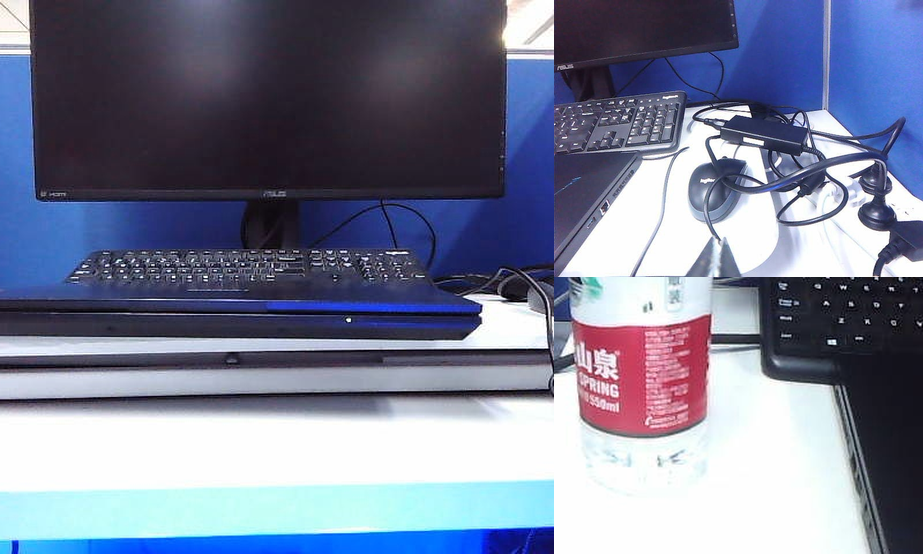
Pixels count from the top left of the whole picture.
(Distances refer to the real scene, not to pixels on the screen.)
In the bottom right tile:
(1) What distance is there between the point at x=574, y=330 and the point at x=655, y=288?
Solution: 4.5 cm
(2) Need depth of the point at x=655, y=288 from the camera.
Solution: 22.6 cm
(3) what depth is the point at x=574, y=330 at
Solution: 24.7 cm
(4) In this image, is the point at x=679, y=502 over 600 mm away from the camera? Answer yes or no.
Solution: no
